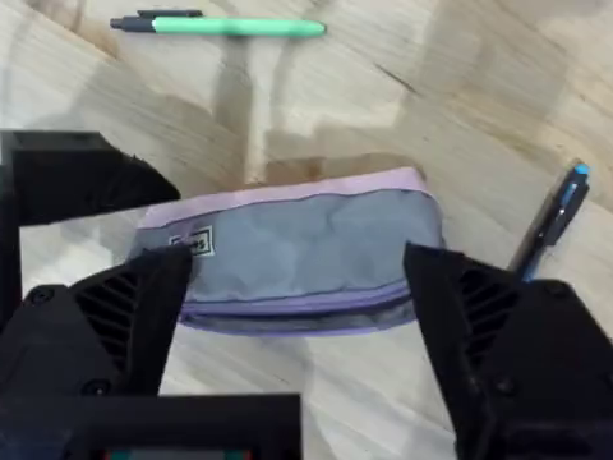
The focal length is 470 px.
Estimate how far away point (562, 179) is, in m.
0.304
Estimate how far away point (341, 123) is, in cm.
31.9
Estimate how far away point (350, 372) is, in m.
0.409
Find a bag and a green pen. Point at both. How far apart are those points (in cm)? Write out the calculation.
Bag: at (298, 244), depth ≈ 29.3 cm
Green pen: at (158, 21), depth ≈ 30.7 cm
Offset in the image plane ≈ 17.2 cm
Depth offset = 30.7 - 29.3 = 1.4 cm
Distance = sqrt(offset in the image plane^2 + depth offset^2) = sqrt(17.2^2 + 1.4^2) = 17.3 cm
